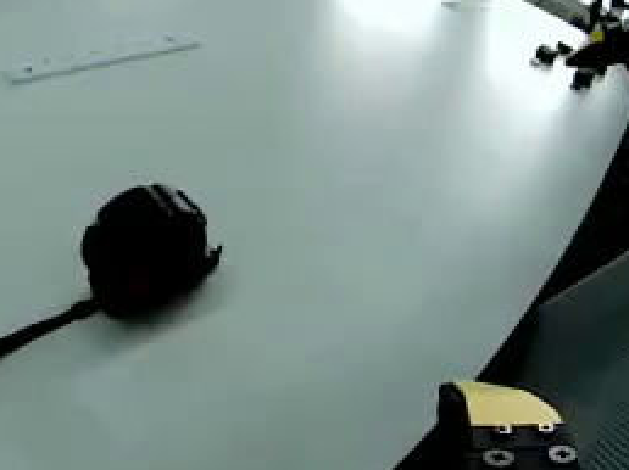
In the depth comparison of the surface at (364, 378) and the surface at (310, 225), the closer one is the surface at (364, 378).
The distance between the lens and the surface at (530, 225) is 22.6 inches.
The image puts the surface at (447, 161) at a depth of 24.9 inches.
The depth of the surface at (535, 125) is 31.6 inches.
